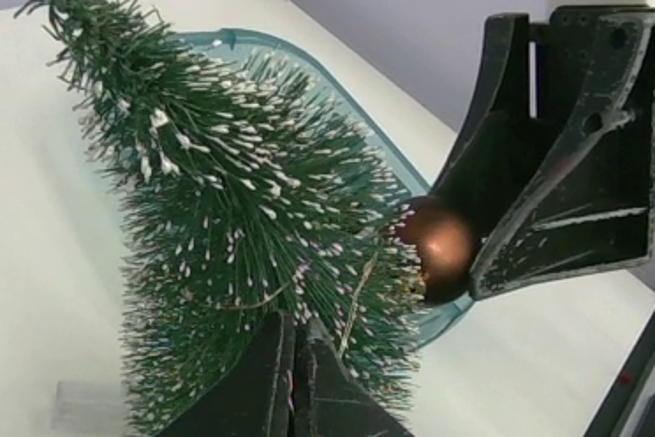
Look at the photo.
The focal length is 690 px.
Scanning the photo from the right edge inward, does the tree show up earlier than the glossy brown ball ornament?
no
With image x growing to the right, if the target is the glossy brown ball ornament and the gripper is at the tree, is the error (target x minus gripper x) negative or positive?
positive
